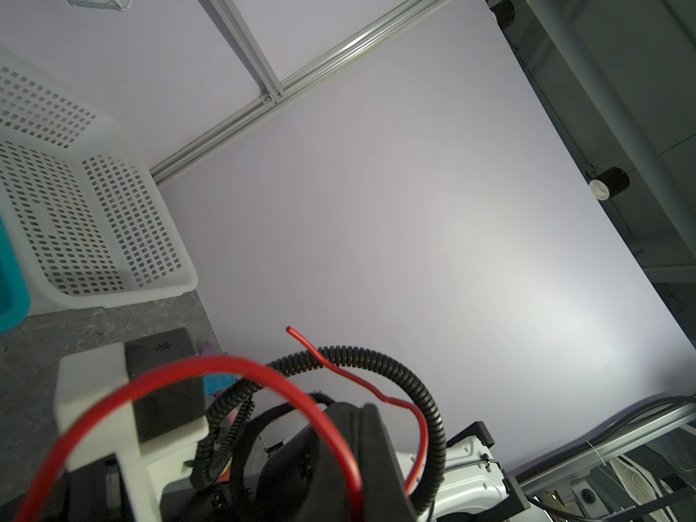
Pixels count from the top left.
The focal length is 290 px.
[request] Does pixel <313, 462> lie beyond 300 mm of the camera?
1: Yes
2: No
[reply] 2
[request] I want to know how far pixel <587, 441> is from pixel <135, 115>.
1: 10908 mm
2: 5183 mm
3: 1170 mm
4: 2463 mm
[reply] 3
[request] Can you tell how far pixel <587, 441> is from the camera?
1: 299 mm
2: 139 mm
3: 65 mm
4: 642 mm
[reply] 4
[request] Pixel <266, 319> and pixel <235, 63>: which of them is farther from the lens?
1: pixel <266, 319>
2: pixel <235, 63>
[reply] 1
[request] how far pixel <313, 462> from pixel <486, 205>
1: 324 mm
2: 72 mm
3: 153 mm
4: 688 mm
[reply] 4
